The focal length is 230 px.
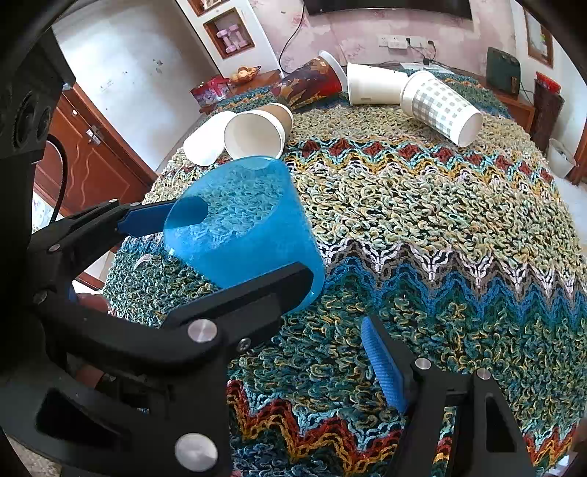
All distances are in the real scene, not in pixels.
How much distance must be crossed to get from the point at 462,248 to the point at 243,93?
2.000ft

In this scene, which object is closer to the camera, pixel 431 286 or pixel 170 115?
pixel 431 286

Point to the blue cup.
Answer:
[242,228]

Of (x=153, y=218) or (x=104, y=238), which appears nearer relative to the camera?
(x=104, y=238)

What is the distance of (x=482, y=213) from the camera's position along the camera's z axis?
0.484 ft

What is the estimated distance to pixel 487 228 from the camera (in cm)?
13.7

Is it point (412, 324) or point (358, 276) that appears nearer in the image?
point (412, 324)

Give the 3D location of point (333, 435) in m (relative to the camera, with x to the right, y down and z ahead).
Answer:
(0.024, 0.118, 0.115)

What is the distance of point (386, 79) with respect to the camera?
216 millimetres

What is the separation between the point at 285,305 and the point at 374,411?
0.106 metres

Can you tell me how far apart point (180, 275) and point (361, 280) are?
184mm

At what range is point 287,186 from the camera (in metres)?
0.091

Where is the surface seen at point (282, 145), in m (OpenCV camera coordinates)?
(-0.015, -0.120, 0.219)

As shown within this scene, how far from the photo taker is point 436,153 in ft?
0.620

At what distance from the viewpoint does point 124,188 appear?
164.7 cm

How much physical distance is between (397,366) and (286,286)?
51 millimetres

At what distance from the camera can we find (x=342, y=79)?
262 millimetres

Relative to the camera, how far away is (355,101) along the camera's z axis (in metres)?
0.257
